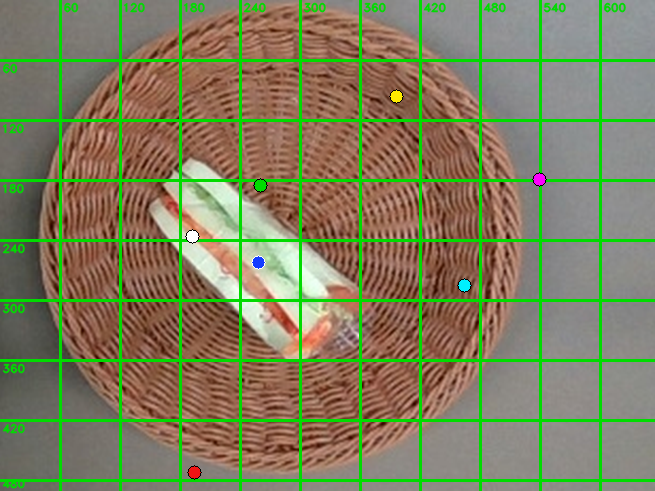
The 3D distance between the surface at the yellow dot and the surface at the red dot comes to 305 mm.
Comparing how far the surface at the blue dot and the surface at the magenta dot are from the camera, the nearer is the surface at the blue dot.
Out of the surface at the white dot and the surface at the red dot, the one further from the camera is the surface at the red dot.
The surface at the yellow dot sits 514 mm from the camera.
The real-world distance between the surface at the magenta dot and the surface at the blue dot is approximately 208 mm.
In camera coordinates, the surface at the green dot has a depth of 533 mm.
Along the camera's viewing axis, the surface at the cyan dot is 538 mm out.
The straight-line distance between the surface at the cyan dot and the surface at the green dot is 145 mm.
